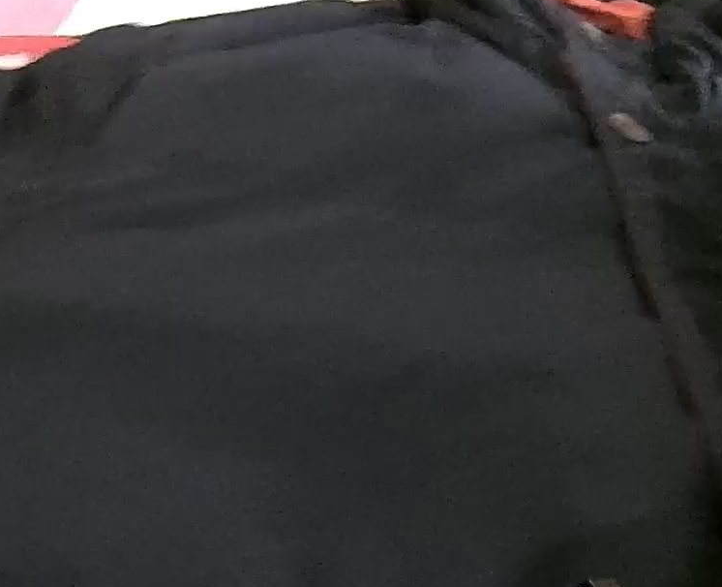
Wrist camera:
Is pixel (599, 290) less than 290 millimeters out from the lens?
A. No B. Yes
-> B
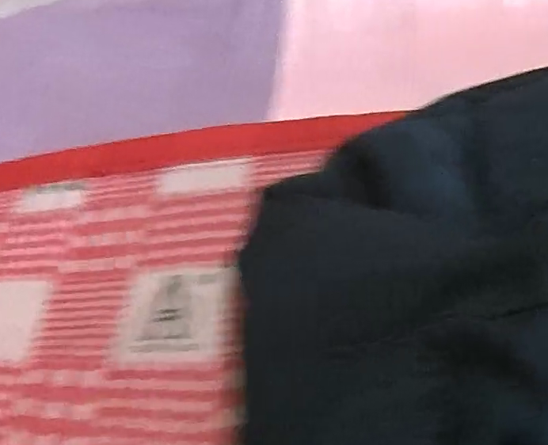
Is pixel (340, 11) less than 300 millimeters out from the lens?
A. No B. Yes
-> B
